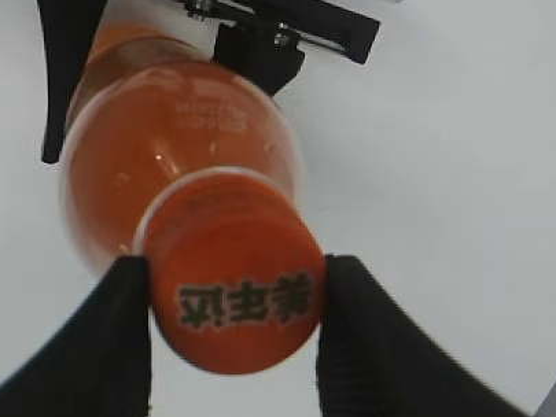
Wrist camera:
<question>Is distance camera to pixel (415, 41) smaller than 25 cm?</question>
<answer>no</answer>
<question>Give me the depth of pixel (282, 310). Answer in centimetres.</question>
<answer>roughly 10.8 cm</answer>
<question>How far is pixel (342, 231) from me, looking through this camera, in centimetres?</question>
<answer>roughly 39.1 cm</answer>
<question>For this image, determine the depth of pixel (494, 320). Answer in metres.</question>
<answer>roughly 0.448 m</answer>
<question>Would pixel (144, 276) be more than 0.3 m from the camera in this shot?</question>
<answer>no</answer>
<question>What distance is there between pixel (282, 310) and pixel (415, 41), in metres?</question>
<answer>roughly 0.290 m</answer>
